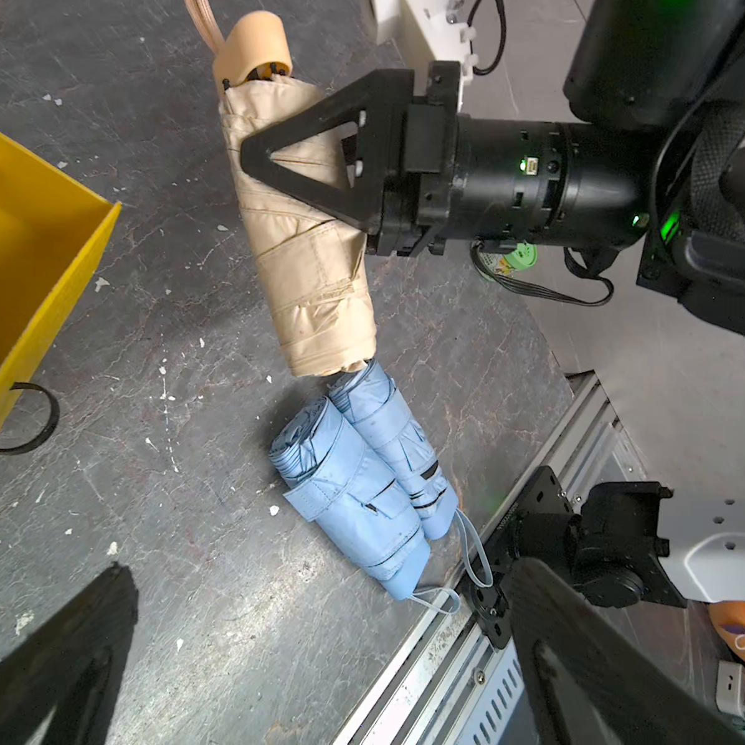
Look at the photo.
Move the end effector until it points at the yellow drawer at column 48, row 211 — how far in each direction, sideways and vertical? Report lengths in centimeters. No need to be exact.
=> Left: 13 centimeters, up: 6 centimeters.
Find the left/right offset of the blue stowed umbrella at column 347, row 494 relative to the tips of the gripper. Report lengths in centimeters. No need to be exact.
=> Right: 2 centimeters.
Estimate how much forward motion is left before the fingertips draw even with the yellow drawer at column 48, row 211. Report lengths in centimeters. No need to be exact.
=> 15 centimeters.
What's the approach distance from the fingertips to the blue stowed umbrella at column 347, row 494? Report lengths in centimeters. No need to be exact.
=> 17 centimeters.
